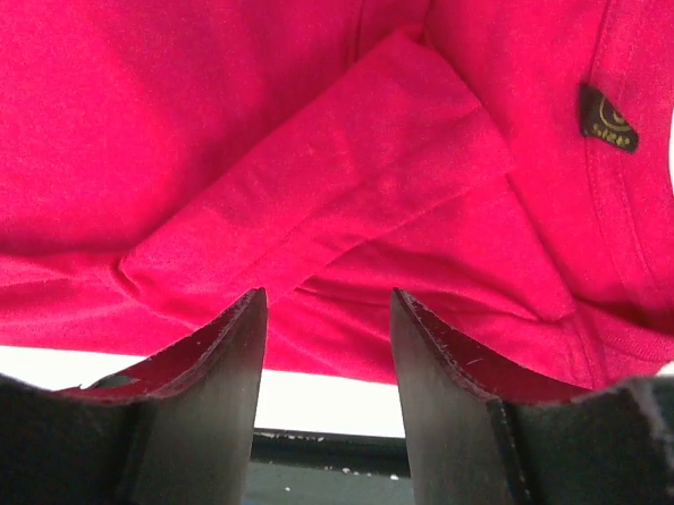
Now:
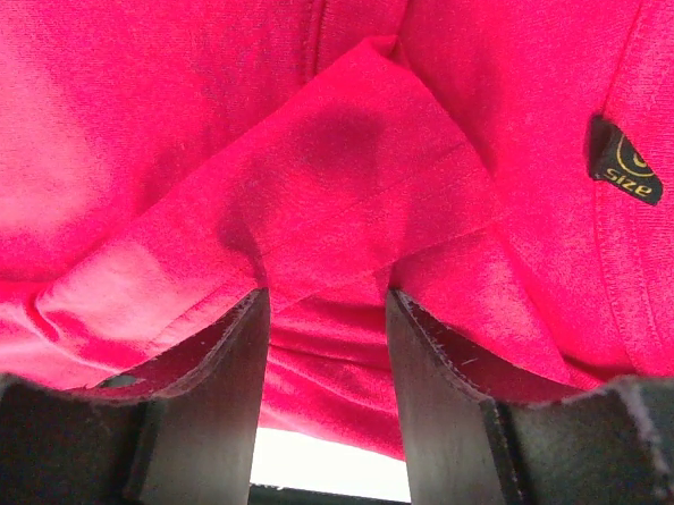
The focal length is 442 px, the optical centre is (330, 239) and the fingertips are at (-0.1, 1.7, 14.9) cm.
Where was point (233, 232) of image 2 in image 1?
[291, 193]
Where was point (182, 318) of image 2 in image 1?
[243, 274]
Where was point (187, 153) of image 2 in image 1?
[248, 131]
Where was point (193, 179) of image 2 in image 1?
[256, 151]
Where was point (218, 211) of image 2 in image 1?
[279, 176]
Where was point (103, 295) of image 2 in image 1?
[178, 256]
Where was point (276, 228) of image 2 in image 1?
[326, 189]
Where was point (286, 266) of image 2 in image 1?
[333, 222]
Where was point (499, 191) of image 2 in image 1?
[508, 148]
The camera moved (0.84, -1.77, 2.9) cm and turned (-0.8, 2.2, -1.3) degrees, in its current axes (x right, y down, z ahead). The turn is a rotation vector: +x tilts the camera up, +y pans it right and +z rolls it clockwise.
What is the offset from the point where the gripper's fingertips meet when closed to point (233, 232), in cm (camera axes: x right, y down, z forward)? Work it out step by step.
In image 1: (291, 193)
Lens distortion: small
Without the rotation = (291, 193) rotated by (0.8, -2.2, 1.3) degrees = (275, 185)
Disparity in y = 185 - 232 = -47 px
Pixels from centre = 185 - 239 = -54 px
Depth = (focal length × move down - pixels from centre × move ahead) / disparity = (442 × (-1.77) - (-54) × 2.9) / (-47) = (-782.34 - (-156.6)) / (-47) = -625.74 / (-47) = 13.3 cm
Right of the camera = (x - centre x) × depth / focal length = (233 - 330) × 13.3 / 442 = -2.9 cm
Down from the camera = (y - centre y) × depth / focal length = (232 - 239) × 13.3 / 442 = -0.2 cm
Offset = (right, down, depth) - fingertips = (-2.9, -0.2, 13.3) - (-0.1, 1.7, 14.9) = (-2.8, -1.9, -1.6) cm
Between the fingers? no
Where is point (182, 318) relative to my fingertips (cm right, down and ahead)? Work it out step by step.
In image 1: (243, 274)
Lens distortion: small
Without the rotation = (243, 274) rotated by (0.8, -2.2, 1.3) degrees = (225, 266)
Disparity in y = 266 - 318 = -52 px
Pixels from centre = 266 - 239 = 27 px
Depth = (focal length × move down - pixels from centre × move ahead) / disparity = (442 × (-1.77) - 27 × 2.9) / (-52) = (-782.34 - 78.3) / (-52) = -860.64 / (-52) = 16.6 cm
Right of the camera = (x - centre x) × depth / focal length = (182 - 330) × 16.6 / 442 = -5.6 cm
Down from the camera = (y - centre y) × depth / focal length = (318 - 239) × 16.6 / 442 = 3.0 cm
Offset = (right, down, depth) - fingertips = (-5.6, 3.0, 16.6) - (-0.1, 1.7, 14.9) = (-5.5, 1.3, 1.7) cm
Between the fingers? no
